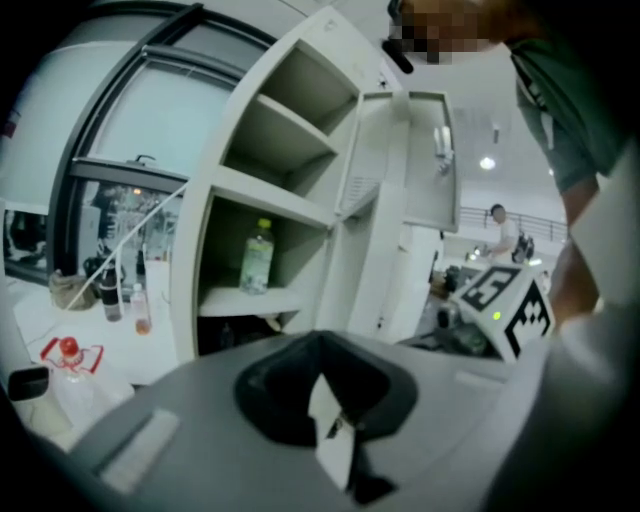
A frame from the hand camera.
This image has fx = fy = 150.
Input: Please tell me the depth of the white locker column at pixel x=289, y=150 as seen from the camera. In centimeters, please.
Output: The white locker column at pixel x=289, y=150 has a depth from the camera of 40cm.
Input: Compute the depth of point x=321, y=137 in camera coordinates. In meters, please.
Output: Point x=321, y=137 sits 0.32m from the camera.
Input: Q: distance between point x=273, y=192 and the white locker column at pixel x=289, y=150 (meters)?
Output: The segment joining point x=273, y=192 and the white locker column at pixel x=289, y=150 has a length of 0.29m.
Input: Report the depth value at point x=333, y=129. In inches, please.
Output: The estimated depth of point x=333, y=129 from the camera is 16in.
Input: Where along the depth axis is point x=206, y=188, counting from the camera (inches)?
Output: Point x=206, y=188 is at a depth of 6in.
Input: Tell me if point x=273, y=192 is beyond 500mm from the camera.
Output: nope
